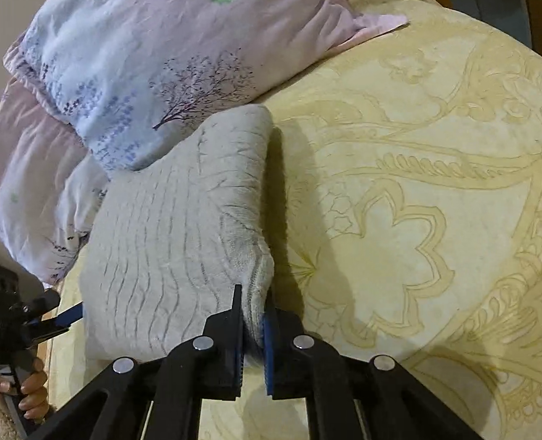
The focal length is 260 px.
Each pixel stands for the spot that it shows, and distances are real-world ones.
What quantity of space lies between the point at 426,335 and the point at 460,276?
0.107 feet

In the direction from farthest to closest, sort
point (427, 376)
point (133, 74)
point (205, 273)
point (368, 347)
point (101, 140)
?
point (101, 140), point (133, 74), point (205, 273), point (368, 347), point (427, 376)

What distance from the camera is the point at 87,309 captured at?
0.210 meters

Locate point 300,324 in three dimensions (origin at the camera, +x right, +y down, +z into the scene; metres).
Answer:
(0.011, 0.039, 0.090)

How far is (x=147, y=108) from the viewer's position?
0.867 feet

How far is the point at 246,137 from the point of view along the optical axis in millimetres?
178

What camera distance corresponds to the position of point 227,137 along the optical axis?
18.5cm

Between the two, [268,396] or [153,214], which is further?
[153,214]

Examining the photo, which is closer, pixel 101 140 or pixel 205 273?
pixel 205 273

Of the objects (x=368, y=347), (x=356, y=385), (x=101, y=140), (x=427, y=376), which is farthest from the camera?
(x=101, y=140)

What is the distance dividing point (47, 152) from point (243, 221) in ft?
1.398

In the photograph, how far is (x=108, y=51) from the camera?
21.0 cm

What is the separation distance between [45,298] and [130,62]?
0.267 metres

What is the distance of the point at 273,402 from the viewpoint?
0.119m

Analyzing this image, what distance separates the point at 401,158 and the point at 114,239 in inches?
10.10

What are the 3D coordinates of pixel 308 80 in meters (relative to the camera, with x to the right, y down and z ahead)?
(0.043, -0.151, 0.250)

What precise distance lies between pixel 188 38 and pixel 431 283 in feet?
0.957

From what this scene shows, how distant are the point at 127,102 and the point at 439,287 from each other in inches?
13.57

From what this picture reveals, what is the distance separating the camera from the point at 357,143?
6.92 inches

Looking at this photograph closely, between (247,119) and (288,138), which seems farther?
(288,138)

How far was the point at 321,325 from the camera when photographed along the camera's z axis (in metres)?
0.129

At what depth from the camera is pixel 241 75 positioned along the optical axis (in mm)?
247

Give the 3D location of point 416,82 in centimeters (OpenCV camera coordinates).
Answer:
(12.3, -11.4, 16.9)
